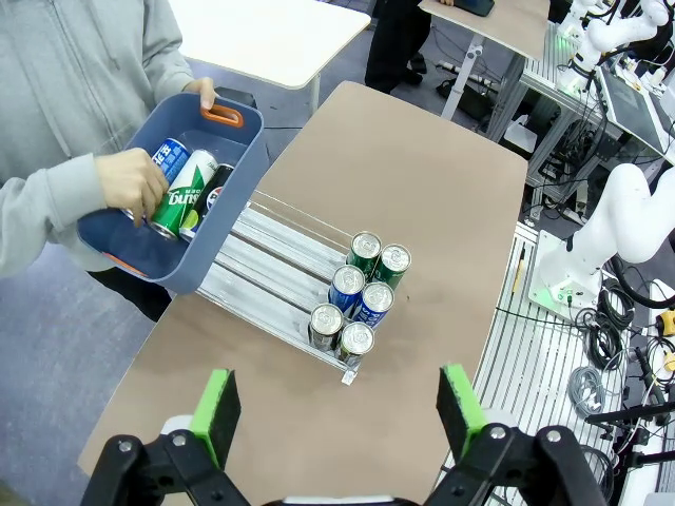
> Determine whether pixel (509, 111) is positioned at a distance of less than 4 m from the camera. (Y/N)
Y
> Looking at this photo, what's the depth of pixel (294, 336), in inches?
26.9 in
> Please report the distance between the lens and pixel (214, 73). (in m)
2.301 m
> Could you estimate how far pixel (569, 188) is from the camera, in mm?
1968 mm
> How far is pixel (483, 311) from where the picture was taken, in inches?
29.9 in
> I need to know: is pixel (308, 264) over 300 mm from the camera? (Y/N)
Y
